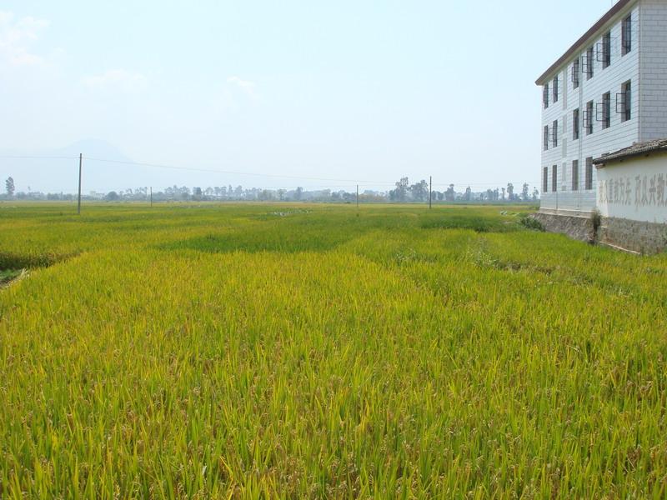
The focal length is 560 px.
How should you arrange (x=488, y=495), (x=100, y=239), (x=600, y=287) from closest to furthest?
(x=488, y=495)
(x=600, y=287)
(x=100, y=239)

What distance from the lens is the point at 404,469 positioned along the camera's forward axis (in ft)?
6.93

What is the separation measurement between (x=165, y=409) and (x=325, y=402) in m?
0.85

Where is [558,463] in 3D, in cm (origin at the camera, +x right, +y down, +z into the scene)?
(92, 87, 228)

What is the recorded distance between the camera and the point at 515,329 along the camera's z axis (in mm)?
4629

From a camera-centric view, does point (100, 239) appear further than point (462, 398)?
Yes

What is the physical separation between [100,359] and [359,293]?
3.05m

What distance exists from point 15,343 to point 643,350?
4492mm

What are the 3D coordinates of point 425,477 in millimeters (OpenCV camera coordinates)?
(363, 899, 2205)

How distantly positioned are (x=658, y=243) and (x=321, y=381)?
10.5 metres

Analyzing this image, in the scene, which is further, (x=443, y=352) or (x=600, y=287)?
(x=600, y=287)

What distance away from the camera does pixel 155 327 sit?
444 cm

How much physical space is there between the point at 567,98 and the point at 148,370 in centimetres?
2647

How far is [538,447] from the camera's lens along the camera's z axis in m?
2.39

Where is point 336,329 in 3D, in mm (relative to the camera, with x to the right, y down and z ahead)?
(23, 635, 4461)

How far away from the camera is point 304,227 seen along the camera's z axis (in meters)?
18.8

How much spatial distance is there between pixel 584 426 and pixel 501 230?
16.9m

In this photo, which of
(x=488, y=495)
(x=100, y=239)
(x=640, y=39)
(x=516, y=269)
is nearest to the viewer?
(x=488, y=495)

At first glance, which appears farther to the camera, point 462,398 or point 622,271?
point 622,271

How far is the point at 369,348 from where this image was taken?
3.92 metres

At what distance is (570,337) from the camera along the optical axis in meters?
4.30

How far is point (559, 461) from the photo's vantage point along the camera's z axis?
2.25 metres

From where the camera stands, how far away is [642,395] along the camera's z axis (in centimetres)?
302
